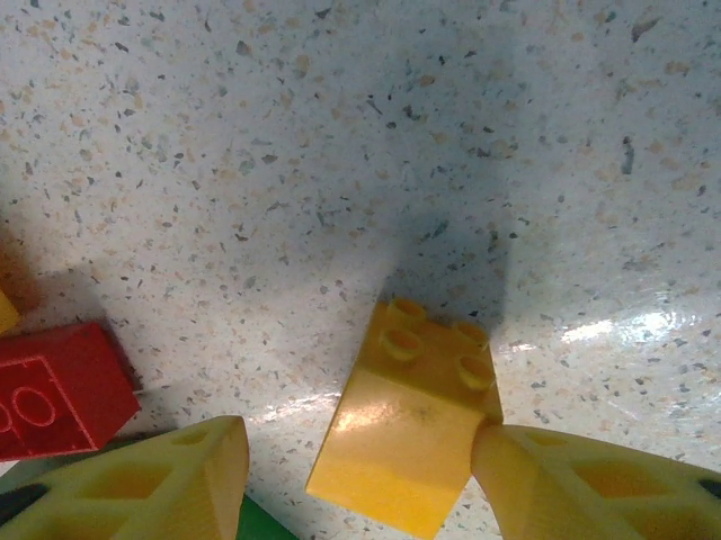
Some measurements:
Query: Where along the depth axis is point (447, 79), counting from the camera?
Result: ~9.4 centimetres.
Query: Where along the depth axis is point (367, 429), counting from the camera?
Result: ~9.6 centimetres.
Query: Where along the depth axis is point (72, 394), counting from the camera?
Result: ~11.7 centimetres.
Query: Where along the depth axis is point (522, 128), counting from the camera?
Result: ~9.5 centimetres.
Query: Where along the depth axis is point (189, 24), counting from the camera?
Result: ~9.9 centimetres.
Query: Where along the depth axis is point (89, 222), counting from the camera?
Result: ~12.2 centimetres.
